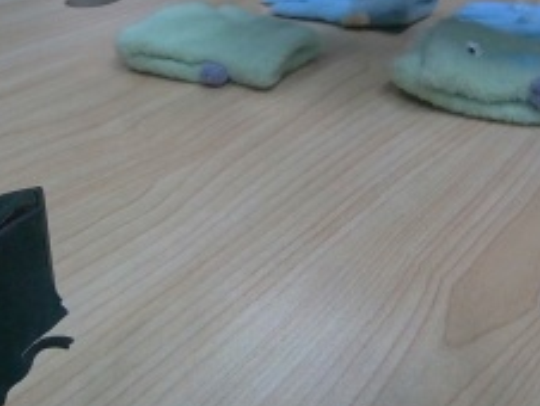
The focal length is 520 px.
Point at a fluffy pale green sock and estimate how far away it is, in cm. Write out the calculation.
Pixel: (206, 44)
Edge pixels: (120, 36), (316, 54)
Size in the image = √((316 − 120)² + (54 − 36)²) = 197 px
Real size ≈ 11.6 cm
Distance = focal length × real size / size in the image = 520 × 11.6 / 197 = 30.6 cm
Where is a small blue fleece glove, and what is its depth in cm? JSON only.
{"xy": [354, 3], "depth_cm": 36.8}
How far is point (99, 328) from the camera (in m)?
0.161
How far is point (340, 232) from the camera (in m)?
0.192
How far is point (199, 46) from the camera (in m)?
0.298
